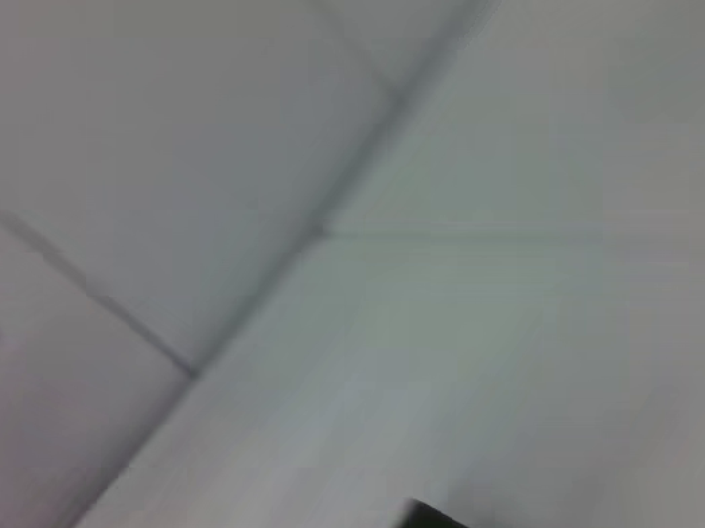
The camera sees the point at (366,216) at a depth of 32.6 in.
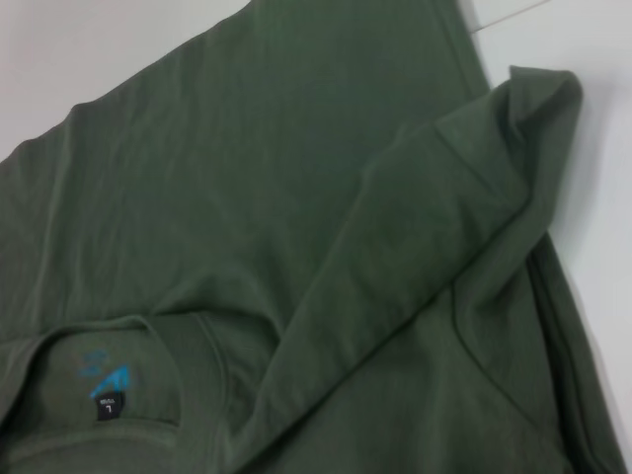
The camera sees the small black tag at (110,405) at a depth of 12.6 in.
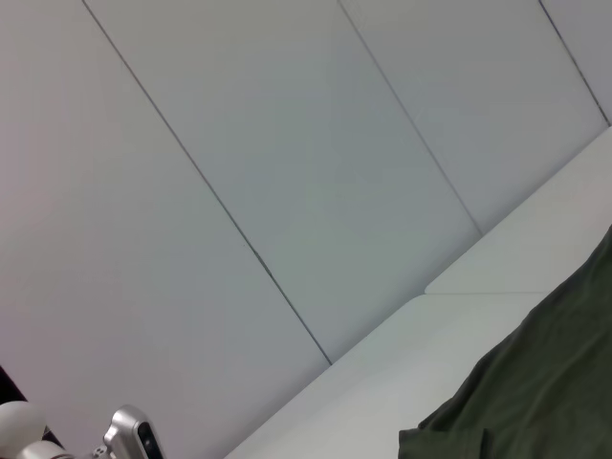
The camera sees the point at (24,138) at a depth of 34.0 in.
